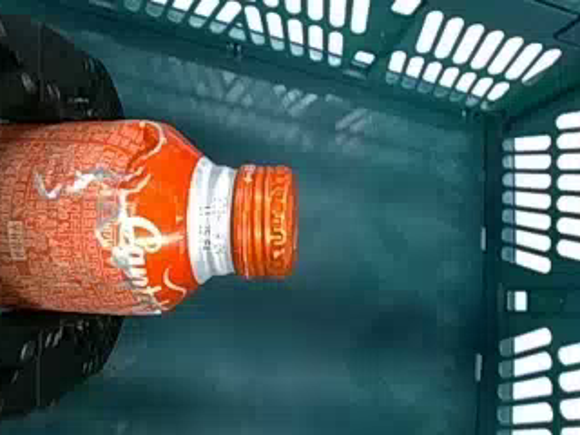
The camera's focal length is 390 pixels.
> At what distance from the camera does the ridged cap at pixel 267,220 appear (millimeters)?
Its depth is about 136 mm.
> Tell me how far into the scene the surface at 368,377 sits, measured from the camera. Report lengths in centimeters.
It's about 26.1 cm away.
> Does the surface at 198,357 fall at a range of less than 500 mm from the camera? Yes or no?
yes
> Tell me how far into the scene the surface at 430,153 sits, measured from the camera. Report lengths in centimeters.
It's roughly 30.2 cm from the lens.
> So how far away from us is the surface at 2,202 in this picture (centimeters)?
12.9 cm, roughly.
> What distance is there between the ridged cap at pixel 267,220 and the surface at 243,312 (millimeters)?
It's about 130 mm.
